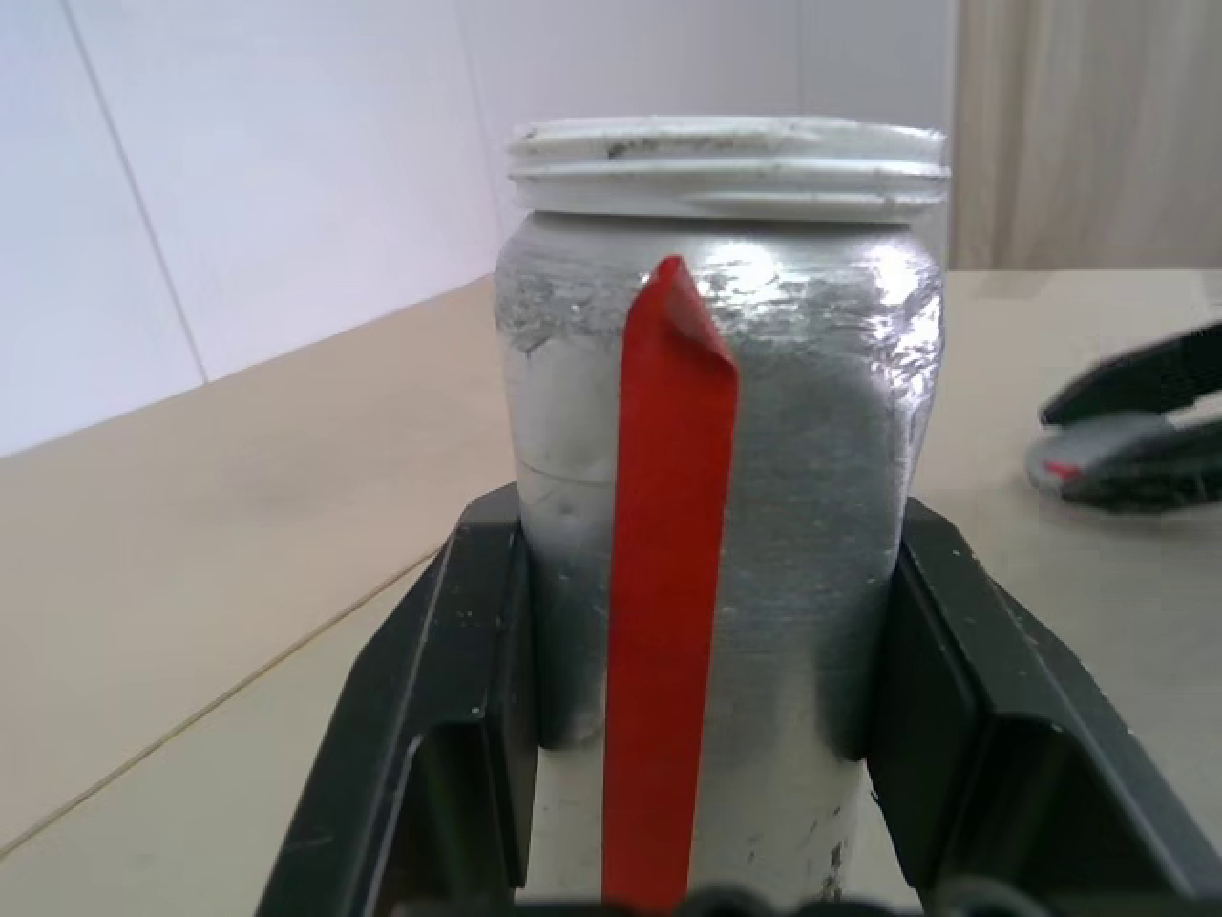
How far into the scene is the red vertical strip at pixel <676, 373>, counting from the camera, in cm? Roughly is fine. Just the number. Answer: 6
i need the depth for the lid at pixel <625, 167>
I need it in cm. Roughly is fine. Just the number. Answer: 6
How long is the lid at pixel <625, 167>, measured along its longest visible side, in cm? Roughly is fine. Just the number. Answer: 4
